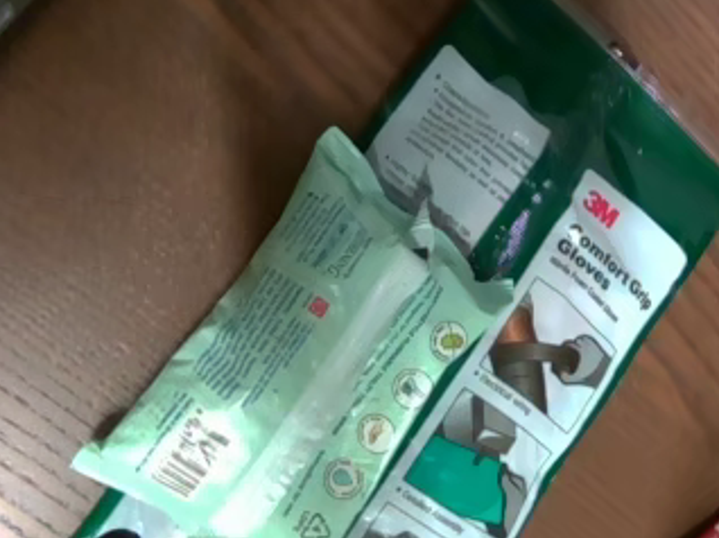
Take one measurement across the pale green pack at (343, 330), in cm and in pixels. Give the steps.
Actual size ≈ 12.1 cm
Opposite edges: (188, 533), (428, 222)
Apparent size = sqrt((428 - 188)^2 + (533 - 222)^2) = 393 px
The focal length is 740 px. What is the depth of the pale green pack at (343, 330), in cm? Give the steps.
Distance = focal length * actual size / apparent size = 740 * 12.1 / 393 = 22.8 cm
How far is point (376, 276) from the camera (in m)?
0.222
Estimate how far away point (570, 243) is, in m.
0.270
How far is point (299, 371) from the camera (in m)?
0.218
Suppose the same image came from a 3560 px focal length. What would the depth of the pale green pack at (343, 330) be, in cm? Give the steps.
Distance = focal length * actual size / apparent size = 3560 * 12.1 / 393 = 109.6 cm
